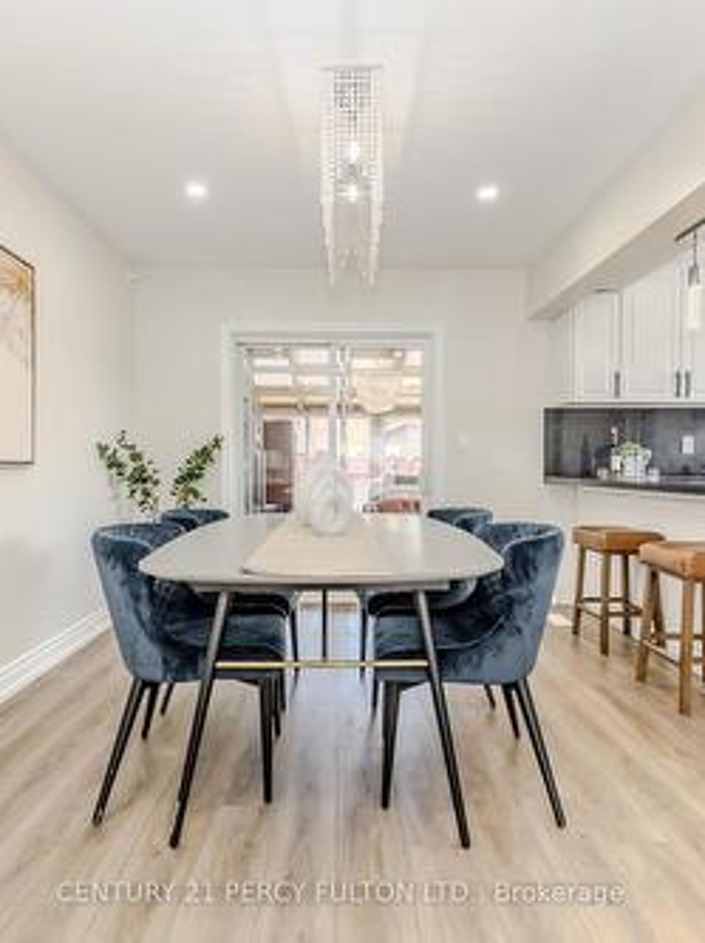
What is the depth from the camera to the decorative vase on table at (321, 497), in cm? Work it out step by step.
Edges: (324, 451), (324, 534)
Real size across the line of sight ≈ 31.8 cm
Size in pixels = 534 - 451 = 83 px
Focal length ≈ 660 px
Depth = focal length · real size / size in pixels = 660 · 31.8 / 83 = 252.9 cm
